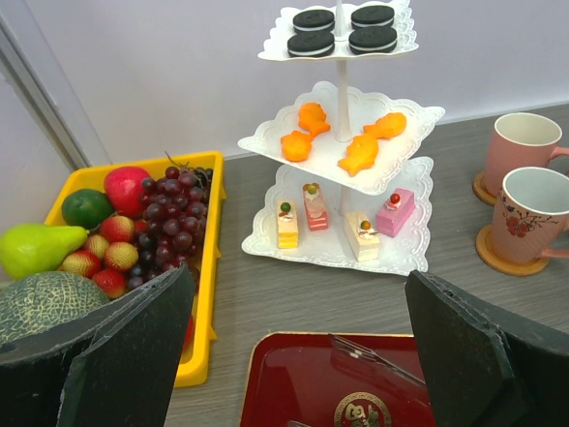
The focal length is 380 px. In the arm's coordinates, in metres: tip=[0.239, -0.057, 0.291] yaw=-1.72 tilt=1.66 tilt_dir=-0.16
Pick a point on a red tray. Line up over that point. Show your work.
Red tray: pixel (302, 380)
Spot straight below the gripper: below the picture
Error right in the picture ≈ -0.029 m
Error up in the picture ≈ 0.083 m
Picture right, in the arm's axes = (cos(yaw), sin(yaw)) = (cos(-1.72), sin(-1.72)) = (-0.149, -0.989)
Picture up, in the arm's axes = (-sin(yaw), cos(yaw)) = (0.989, -0.149)
Move = error right · picture right + error up · picture up = -0.029 · (-0.149, -0.989) + 0.083 · (0.989, -0.149) = (0.086, 0.016) m
Goal = tip + move = (0.239, -0.057) + (0.086, 0.016) = (0.325, -0.041) m
Distance to move = √(0.086² + 0.016²) = 0.087 m
Lined up before the move (within 0.02 m)? 0.087 ≥ 0.02, so no
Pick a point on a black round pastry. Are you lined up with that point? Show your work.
Black round pastry: pixel (374, 39)
Spot straight below the gripper: below the picture
Error right in the picture ≈ 0.065 m
Error up in the picture ≈ 0.282 m
Picture right, in the arm's axes = (cos(yaw), sin(yaw)) = (cos(-1.72), sin(-1.72)) = (-0.149, -0.989)
Picture up, in the arm's axes = (-sin(yaw), cos(yaw)) = (0.989, -0.149)
Move = error right · picture right + error up · picture up = 0.065 · (-0.149, -0.989) + 0.282 · (0.989, -0.149) = (0.269, -0.106) m
Goal = tip + move = (0.239, -0.057) + (0.269, -0.106) = (0.508, -0.163) m
Distance to move = √(0.269² + (-0.106)²) = 0.289 m
Lined up (within 0.02 m)? 0.289 ≥ 0.02, so no
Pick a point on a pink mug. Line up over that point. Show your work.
Pink mug: pixel (538, 198)
Spot straight below the gripper: below the picture
Error right in the picture ≈ 0.265 m
Error up in the picture ≈ 0.255 m
Picture right, in the arm's axes = (cos(yaw), sin(yaw)) = (cos(-1.72), sin(-1.72)) = (-0.149, -0.989)
Picture up, in the arm's axes = (-sin(yaw), cos(yaw)) = (0.989, -0.149)
Move = error right · picture right + error up · picture up = 0.265 · (-0.149, -0.989) + 0.255 · (0.989, -0.149) = (0.213, -0.300) m
Goal = tip + move = (0.239, -0.057) + (0.213, -0.300) = (0.452, -0.357) m
Distance to move = √(0.213² + (-0.300)²) = 0.368 m
Lined up before the move (within 0.02 m)? 0.368 ≥ 0.02, so no
